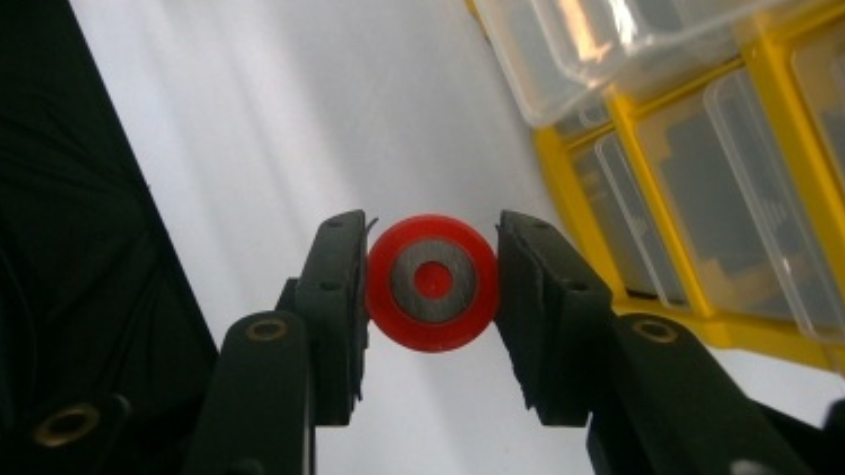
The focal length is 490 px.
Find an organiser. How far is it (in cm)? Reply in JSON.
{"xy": [708, 140], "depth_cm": 22.5}
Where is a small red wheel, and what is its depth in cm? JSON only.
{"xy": [431, 300], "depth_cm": 9.0}
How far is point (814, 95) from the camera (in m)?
0.18
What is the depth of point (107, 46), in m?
0.37
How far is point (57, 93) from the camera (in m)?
0.41
